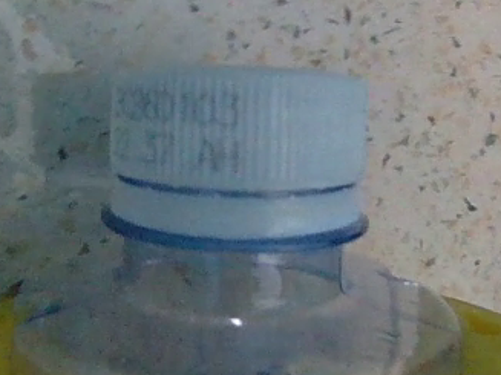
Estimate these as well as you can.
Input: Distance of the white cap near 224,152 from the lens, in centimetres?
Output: It's 6.8 cm away.
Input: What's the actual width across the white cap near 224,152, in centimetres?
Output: Something like 2.0 cm.
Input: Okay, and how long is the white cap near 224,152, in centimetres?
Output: close to 3.2 cm
